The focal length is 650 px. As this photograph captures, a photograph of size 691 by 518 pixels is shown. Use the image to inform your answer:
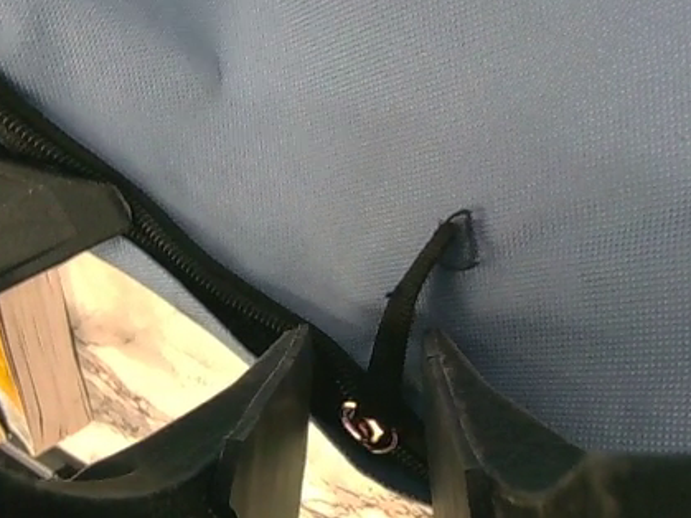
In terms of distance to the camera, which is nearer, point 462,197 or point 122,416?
point 462,197

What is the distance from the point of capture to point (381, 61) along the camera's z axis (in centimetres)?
13.5

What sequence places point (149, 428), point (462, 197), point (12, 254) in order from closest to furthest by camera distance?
point (462, 197) → point (12, 254) → point (149, 428)

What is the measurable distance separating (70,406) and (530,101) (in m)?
0.301

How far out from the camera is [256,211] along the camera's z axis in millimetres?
163

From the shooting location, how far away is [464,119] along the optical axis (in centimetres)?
13.3

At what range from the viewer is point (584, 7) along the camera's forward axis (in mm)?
112

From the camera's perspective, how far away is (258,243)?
0.167 m

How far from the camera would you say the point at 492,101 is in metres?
0.129

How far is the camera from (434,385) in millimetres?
115

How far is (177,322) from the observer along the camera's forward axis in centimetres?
27.9

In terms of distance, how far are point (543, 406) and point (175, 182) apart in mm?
105

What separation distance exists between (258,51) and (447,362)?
8.0 cm

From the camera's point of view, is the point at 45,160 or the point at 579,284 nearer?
the point at 579,284

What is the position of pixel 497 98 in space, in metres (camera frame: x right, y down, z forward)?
(0.030, -0.032, 0.128)

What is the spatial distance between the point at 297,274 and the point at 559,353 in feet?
0.223

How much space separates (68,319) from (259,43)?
23.3 centimetres

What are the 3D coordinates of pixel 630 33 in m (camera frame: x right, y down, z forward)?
(0.050, -0.040, 0.110)

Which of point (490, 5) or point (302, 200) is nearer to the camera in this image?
point (490, 5)

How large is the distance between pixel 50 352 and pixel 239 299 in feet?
0.640

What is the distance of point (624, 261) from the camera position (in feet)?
0.399

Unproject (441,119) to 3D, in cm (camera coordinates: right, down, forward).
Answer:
(2.0, -2.9, 13.5)

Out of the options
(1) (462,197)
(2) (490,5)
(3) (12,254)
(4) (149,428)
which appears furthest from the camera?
(4) (149,428)
